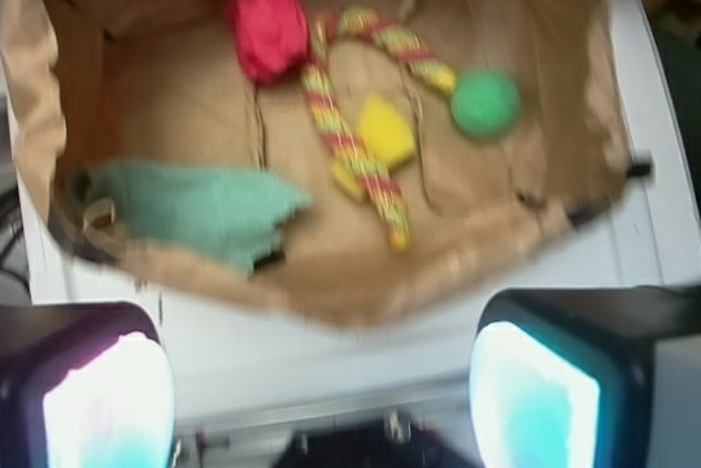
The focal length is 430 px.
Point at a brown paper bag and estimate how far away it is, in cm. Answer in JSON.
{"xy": [116, 38], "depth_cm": 28.6}
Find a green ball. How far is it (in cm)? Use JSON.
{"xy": [486, 95], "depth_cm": 24.7}
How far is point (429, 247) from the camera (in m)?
0.261
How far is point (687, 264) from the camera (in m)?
0.259
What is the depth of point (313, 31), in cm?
27.6
